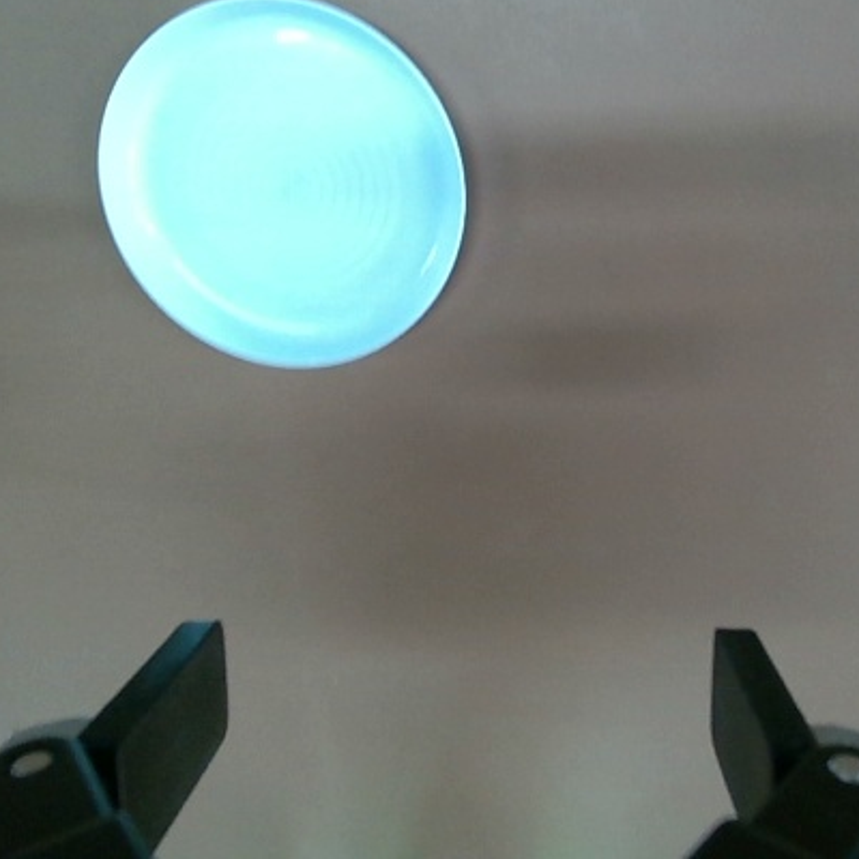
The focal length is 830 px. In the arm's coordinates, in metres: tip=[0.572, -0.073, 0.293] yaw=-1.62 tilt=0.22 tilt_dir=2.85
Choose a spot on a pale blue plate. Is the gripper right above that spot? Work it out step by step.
Pale blue plate: pixel (280, 162)
Going straight down, the gripper lands at: (534, 281)
Gap right in the picture ≈ -0.129 m
Gap up in the picture ≈ 0.064 m
Picture right, in the arm's axes = (cos(yaw), sin(yaw)) = (cos(-1.62), sin(-1.62)) = (-0.049, -0.999)
Picture up, in the arm's axes = (-sin(yaw), cos(yaw)) = (0.999, -0.049)
Move = gap right * picture right + gap up * picture up = -0.129 * (-0.049, -0.999) + 0.064 * (0.999, -0.049) = (0.070, 0.126) m
New position = tip + move = (0.572, -0.073) + (0.070, 0.126) = (0.642, 0.053) m
Length of the move = sqrt(0.070^2 + 0.126^2) = 0.144 m
Lined up (within 0.02 m)? 0.144 >= 0.02, so no
